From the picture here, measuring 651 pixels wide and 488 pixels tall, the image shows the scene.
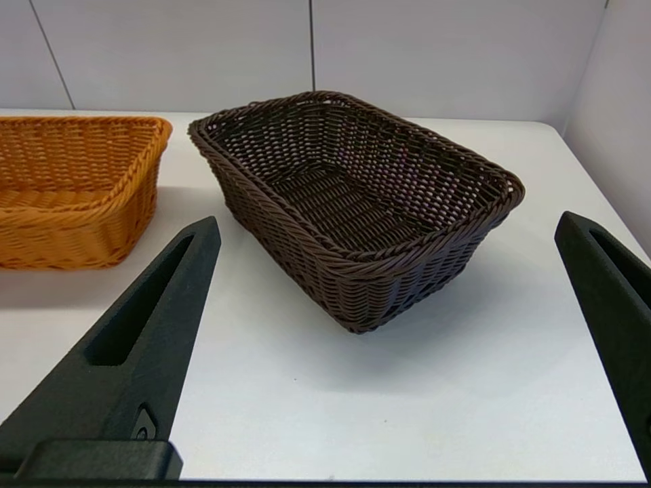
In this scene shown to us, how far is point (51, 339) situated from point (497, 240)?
0.376 meters

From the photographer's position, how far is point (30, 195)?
0.493 meters

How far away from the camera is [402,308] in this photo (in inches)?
12.27

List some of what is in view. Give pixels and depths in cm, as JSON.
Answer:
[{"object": "dark brown basket", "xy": [352, 204], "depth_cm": 44.6}, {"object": "orange-tan basket", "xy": [34, 190], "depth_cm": 49.7}]

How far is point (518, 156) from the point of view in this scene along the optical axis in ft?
1.758

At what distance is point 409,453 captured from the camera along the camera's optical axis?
0.249 metres

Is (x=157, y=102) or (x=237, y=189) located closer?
(x=237, y=189)

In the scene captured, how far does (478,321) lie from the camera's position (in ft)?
1.066

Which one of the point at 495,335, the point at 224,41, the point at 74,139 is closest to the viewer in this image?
the point at 495,335

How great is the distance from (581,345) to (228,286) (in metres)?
0.274

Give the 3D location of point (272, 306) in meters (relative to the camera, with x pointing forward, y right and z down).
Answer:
(0.346, -0.041, 0.049)

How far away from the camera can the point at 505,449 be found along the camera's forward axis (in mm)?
248

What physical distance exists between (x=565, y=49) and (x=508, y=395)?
49.9 centimetres

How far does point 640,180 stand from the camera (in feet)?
1.479

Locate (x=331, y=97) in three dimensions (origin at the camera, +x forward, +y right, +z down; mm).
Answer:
(474, 8, -158)

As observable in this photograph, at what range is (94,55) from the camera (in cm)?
63.5

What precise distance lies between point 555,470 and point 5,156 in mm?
573

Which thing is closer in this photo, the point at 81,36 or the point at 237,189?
the point at 237,189
